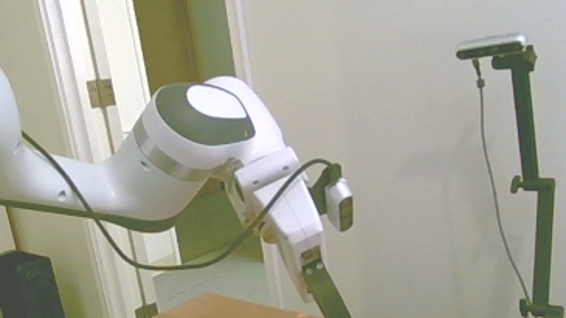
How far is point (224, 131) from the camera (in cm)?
60.1
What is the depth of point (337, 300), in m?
0.597
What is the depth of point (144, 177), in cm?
61.7
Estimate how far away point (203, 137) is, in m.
0.588
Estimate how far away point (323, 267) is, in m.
0.603
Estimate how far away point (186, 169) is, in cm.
60.8
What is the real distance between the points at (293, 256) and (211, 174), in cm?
13.8
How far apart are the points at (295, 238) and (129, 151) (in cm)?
20.5
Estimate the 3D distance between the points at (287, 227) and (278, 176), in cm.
6.0
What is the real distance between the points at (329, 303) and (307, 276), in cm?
3.4
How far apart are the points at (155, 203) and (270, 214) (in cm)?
15.2
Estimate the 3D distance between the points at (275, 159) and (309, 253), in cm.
10.1
